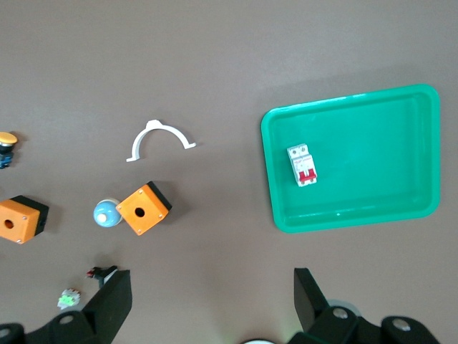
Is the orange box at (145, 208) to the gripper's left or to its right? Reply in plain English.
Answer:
Relative to the end effector, the orange box at (145, 208) falls on the left.
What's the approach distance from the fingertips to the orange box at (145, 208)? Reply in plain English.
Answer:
Along where the gripper points, the separation between its tips and the orange box at (145, 208) is 0.395 metres.
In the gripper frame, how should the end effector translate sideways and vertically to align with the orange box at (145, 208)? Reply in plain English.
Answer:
The in-plane displacement from the gripper axis to the orange box at (145, 208) amounts to 0.158 metres to the left and 0.057 metres down.
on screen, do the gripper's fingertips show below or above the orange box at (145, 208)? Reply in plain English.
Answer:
In the shot, the gripper's fingertips are below the orange box at (145, 208).
